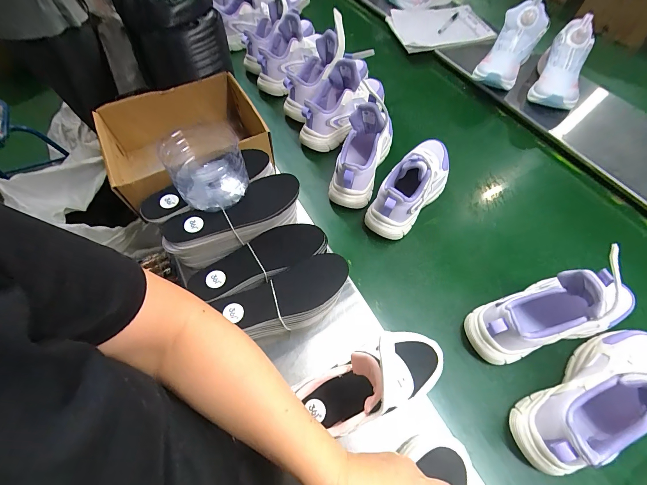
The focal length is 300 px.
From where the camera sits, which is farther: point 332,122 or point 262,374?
point 332,122

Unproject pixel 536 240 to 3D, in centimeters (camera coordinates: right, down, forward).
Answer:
(47.5, -0.4, 68.0)

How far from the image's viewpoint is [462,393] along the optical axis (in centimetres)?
43.1

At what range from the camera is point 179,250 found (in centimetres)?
44.4

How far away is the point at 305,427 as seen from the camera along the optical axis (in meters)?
0.249

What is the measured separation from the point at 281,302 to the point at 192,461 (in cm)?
21.7

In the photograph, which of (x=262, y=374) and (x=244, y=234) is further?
(x=244, y=234)

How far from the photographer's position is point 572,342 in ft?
1.523

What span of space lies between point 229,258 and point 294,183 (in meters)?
0.154

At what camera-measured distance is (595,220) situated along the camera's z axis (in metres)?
0.619

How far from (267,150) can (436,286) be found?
0.369 metres

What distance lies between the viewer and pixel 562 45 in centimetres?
65.4

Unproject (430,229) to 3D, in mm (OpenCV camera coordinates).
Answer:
(201, -24, 573)

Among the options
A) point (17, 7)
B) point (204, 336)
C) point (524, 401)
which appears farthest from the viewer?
point (17, 7)

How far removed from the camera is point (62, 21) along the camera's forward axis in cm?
81.2

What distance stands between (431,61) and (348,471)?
0.867 metres

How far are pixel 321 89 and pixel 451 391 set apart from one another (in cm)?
62.4

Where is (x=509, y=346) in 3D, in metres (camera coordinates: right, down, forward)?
(0.255, 0.142, 0.418)

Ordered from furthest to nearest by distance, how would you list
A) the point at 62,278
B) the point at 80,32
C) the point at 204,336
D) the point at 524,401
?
the point at 80,32 > the point at 524,401 > the point at 204,336 > the point at 62,278

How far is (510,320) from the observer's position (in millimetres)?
378

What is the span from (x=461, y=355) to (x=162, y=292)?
0.416 meters

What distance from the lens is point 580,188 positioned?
0.643m

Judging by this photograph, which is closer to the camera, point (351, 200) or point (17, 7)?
point (351, 200)
